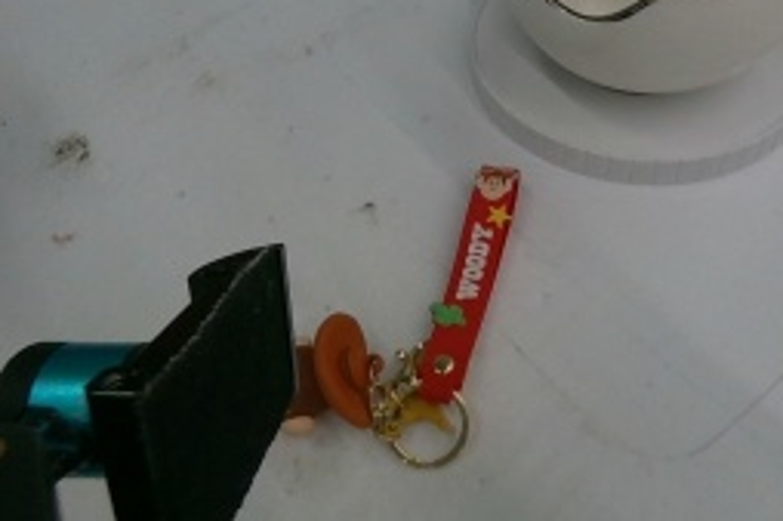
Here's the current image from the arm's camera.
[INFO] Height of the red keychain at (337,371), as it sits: 32 mm.
